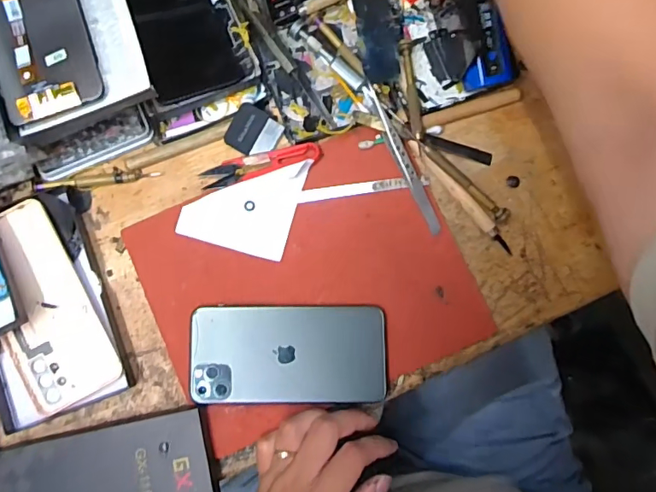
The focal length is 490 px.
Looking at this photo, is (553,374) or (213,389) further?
(553,374)

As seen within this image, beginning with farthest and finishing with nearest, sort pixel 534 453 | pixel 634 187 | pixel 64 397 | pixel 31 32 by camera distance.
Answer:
pixel 534 453, pixel 64 397, pixel 31 32, pixel 634 187

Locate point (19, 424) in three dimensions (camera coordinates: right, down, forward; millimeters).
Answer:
(-238, 138, 363)

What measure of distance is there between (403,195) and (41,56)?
0.289 m

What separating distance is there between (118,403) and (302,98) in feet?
0.956

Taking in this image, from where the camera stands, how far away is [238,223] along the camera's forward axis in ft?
1.311

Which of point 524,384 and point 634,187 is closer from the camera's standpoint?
point 634,187

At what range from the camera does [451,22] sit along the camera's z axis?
1.438 ft

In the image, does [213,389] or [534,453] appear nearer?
[213,389]

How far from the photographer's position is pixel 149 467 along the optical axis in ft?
1.156

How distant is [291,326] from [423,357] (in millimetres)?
108

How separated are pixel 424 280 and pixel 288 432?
16.0 cm

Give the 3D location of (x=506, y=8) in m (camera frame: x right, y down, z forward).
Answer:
(0.105, -0.140, 0.294)

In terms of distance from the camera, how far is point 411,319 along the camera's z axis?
39.8 cm

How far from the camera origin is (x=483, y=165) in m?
0.423

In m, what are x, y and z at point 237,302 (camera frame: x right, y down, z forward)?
(-0.073, 0.046, 0.391)

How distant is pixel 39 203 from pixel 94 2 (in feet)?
0.527

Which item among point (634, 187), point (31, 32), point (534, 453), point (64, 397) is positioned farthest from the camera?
point (534, 453)

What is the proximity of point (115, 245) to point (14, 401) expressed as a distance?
0.463ft

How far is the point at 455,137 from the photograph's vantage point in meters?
0.429

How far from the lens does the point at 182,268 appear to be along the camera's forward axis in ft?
1.279

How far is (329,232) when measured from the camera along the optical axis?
0.403 meters

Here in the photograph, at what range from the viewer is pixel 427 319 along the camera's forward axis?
0.399 meters
